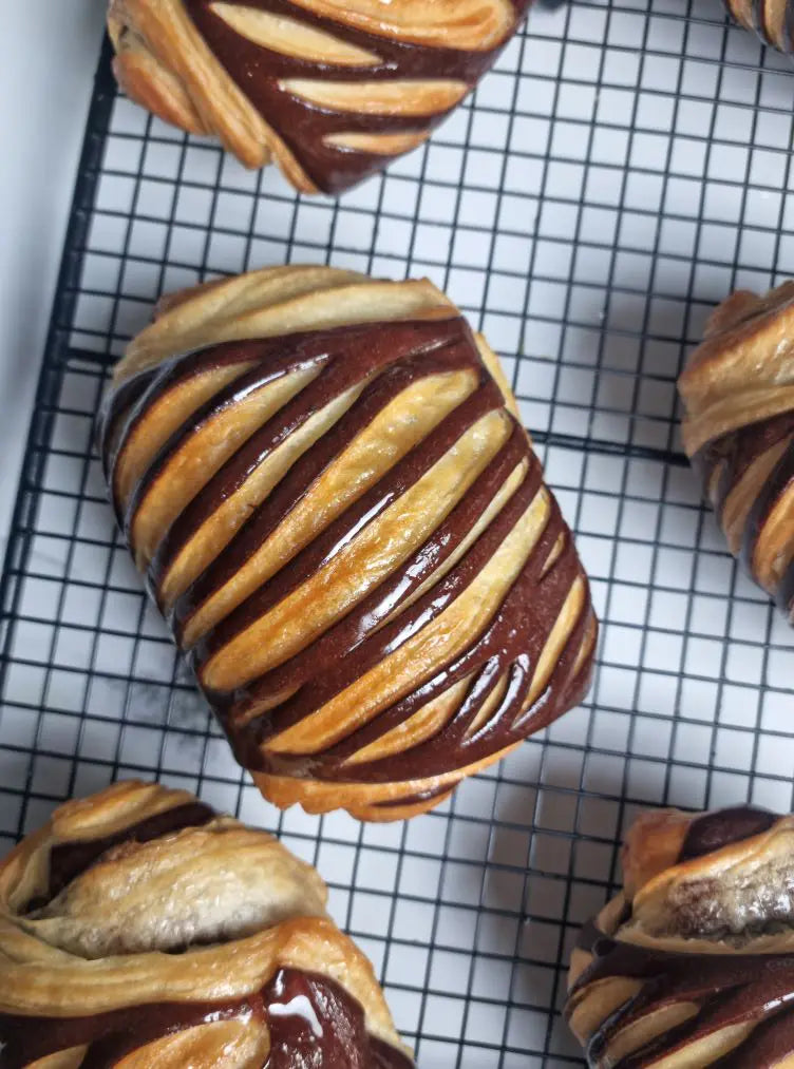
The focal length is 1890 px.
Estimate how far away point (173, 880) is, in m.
0.373
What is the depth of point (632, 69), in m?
0.444
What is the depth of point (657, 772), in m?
0.430
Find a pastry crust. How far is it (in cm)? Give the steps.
Location: (345, 532)
Edge pixels: (218, 284), (470, 771)
Apparent size = √((470 - 218)² + (771 - 284)²) = 548 px
Physical size ≈ 11.0 cm
Distance from the camera = focal length · physical size / apparent size = 1890 · 11.0 / 548 = 37.9 cm
